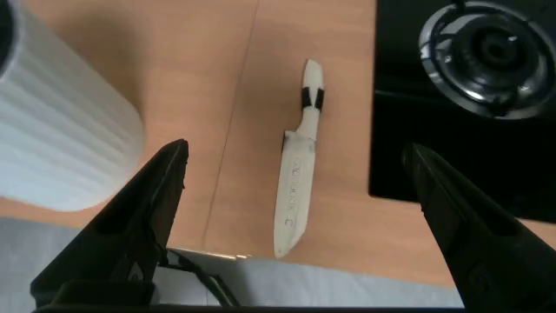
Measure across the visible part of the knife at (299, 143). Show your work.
True size ≈ 26.3 cm
Edges: (285, 254), (311, 60)
Size in pixels = sqrt((311 - 285)^2 + (254 - 60)^2) = 196 px
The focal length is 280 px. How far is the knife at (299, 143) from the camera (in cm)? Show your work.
Distance from the camera = focal length * true size / size in pixels = 280 * 26.3 / 196 = 37.6 cm
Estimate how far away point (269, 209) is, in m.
0.358
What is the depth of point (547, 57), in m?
0.430
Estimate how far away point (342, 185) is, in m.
0.369
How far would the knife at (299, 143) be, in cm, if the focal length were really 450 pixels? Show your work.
Distance from the camera = focal length * true size / size in pixels = 450 * 26.3 / 196 = 60.4 cm
